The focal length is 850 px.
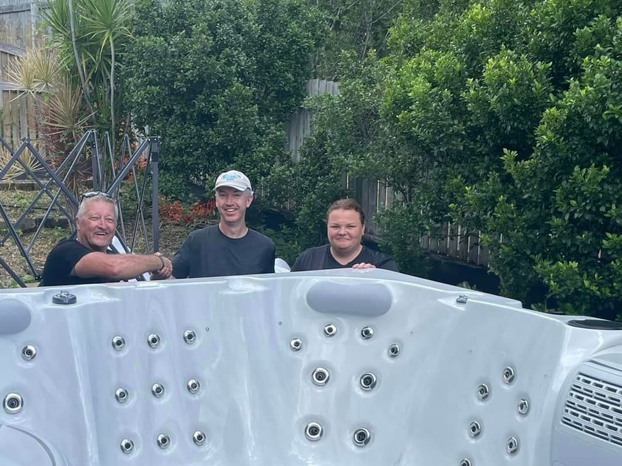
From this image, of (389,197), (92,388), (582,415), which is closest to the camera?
(582,415)

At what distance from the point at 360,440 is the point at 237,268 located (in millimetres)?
1243

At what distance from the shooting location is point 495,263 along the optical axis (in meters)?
4.58

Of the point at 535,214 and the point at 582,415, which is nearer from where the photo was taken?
the point at 582,415

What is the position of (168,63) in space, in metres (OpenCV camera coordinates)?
(-1.26, -1.49, 7.54)

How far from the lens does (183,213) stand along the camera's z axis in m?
8.22

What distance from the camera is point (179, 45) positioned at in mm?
7514

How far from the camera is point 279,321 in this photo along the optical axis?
2955mm

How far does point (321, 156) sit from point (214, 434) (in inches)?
185

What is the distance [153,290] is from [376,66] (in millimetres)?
4123

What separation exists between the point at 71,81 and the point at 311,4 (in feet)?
8.92

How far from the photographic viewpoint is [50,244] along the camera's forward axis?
7.73 metres

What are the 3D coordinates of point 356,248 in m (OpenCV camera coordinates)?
(0.19, 0.07, 3.70)

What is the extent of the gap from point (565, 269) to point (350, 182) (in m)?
3.25

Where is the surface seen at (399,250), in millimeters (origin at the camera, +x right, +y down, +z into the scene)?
(584, 120, 5796)

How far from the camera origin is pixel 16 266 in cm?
696

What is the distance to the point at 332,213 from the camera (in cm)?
374

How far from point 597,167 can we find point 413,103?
49.3 inches

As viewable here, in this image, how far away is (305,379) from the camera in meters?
2.93

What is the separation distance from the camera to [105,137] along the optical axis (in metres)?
8.37

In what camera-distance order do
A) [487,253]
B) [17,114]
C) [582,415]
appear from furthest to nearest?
[17,114] → [487,253] → [582,415]

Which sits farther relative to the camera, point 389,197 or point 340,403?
point 389,197
